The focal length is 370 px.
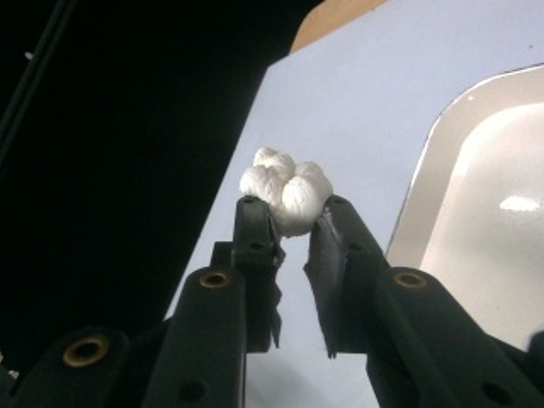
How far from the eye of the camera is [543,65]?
159 millimetres

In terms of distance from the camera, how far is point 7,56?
875mm

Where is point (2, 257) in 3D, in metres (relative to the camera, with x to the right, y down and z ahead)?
(-0.649, 0.129, 0.854)

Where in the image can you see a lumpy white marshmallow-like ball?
(286,189)

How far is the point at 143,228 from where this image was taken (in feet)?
3.088

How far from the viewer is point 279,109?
0.421 meters

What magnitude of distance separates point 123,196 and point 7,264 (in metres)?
0.316

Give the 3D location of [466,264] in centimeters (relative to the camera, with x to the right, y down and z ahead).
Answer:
(8.8, 2.7, 17.1)

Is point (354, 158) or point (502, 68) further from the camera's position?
point (354, 158)

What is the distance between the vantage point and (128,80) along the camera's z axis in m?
0.906

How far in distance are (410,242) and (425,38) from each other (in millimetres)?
155

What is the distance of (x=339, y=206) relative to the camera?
0.321 feet

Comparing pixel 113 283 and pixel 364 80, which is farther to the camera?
pixel 113 283

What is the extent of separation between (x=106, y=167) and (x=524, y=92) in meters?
0.906

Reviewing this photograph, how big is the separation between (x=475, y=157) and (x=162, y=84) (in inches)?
34.59

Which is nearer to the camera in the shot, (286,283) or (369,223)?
(369,223)

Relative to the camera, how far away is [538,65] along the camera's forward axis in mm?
161

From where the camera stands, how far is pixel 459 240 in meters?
0.179
